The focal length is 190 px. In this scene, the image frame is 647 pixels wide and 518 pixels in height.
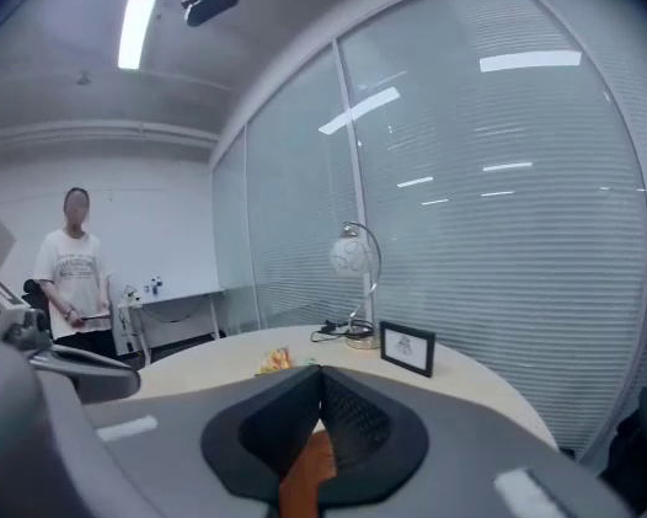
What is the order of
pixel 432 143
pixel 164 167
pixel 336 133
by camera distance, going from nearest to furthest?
pixel 432 143 < pixel 336 133 < pixel 164 167

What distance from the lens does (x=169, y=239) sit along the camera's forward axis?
6.295 feet

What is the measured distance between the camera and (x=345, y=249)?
52.9cm

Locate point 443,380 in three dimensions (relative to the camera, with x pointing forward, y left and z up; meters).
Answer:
(0.325, -0.275, -0.270)

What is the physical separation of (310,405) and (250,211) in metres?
1.62

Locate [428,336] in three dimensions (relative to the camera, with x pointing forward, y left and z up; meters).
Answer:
(0.360, -0.236, -0.169)

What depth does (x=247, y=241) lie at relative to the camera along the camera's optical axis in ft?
5.13

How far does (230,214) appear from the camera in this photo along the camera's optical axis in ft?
5.92

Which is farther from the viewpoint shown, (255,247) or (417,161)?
(255,247)

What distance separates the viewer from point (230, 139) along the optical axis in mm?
1781

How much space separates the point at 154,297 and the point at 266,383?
8.428 feet

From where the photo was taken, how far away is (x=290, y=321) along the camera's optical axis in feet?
3.95

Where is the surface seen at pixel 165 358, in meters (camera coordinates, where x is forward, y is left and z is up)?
(0.472, 0.554, -0.334)

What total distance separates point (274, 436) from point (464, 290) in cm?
68.6

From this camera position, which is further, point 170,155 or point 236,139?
point 170,155

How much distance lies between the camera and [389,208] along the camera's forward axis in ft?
2.32

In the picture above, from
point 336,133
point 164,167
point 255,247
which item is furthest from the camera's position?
point 164,167

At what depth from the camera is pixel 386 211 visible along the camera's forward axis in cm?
71.6

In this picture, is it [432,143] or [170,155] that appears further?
[170,155]

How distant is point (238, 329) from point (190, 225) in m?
1.46

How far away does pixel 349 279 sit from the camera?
860mm

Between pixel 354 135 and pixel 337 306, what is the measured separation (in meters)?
0.83

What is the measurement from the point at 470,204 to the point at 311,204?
0.75m
